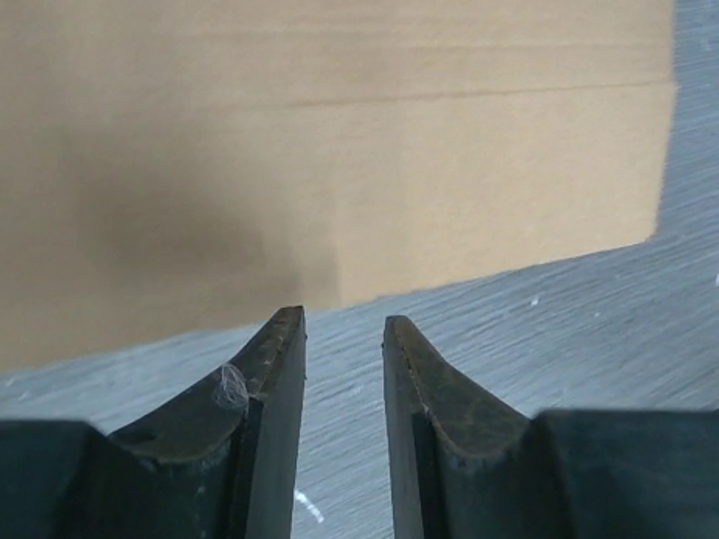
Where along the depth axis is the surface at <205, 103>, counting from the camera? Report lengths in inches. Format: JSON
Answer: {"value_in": 5.5}
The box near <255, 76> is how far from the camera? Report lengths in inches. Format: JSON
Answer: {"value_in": 5.7}
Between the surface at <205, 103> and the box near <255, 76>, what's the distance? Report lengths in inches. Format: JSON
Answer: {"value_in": 0.5}
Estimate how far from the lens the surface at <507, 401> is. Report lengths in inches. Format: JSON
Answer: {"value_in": 12.2}
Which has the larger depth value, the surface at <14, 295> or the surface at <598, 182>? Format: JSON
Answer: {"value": "surface at <598, 182>"}
